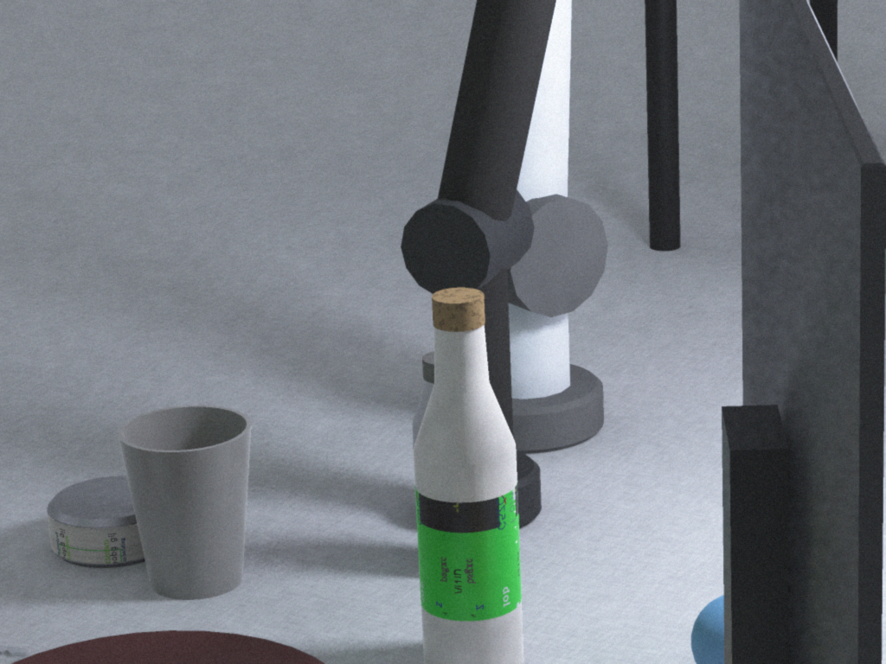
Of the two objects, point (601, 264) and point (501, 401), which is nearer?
point (501, 401)

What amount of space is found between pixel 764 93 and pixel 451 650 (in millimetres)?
470

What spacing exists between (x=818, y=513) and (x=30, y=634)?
767 mm

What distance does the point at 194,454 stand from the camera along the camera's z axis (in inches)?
65.17

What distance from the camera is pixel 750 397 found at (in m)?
1.388

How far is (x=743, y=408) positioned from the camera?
1.184 meters

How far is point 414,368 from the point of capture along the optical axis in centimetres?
210.8

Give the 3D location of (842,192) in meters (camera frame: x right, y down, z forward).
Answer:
(0.135, -0.047, 0.896)

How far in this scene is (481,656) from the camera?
1.562 meters

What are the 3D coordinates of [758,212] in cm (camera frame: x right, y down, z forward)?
(15.4, -5.8, 129.1)

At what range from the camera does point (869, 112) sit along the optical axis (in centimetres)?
283.3

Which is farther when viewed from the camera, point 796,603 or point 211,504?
point 211,504

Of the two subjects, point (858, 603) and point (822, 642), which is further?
point (822, 642)

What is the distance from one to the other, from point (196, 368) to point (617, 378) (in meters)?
0.340

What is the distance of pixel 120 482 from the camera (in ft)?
5.917

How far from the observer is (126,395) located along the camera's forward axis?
2077 mm

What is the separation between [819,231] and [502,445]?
573 mm
